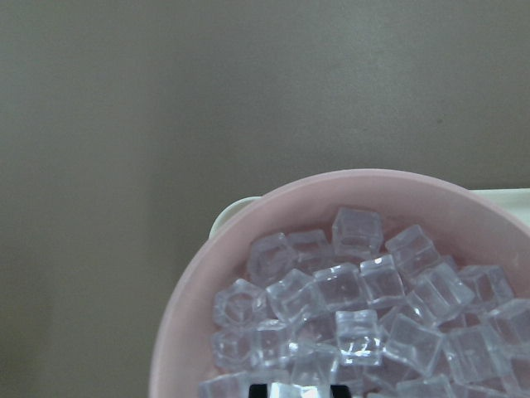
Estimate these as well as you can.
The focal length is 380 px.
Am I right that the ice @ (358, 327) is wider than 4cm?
No.

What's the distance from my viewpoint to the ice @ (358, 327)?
20.7cm.

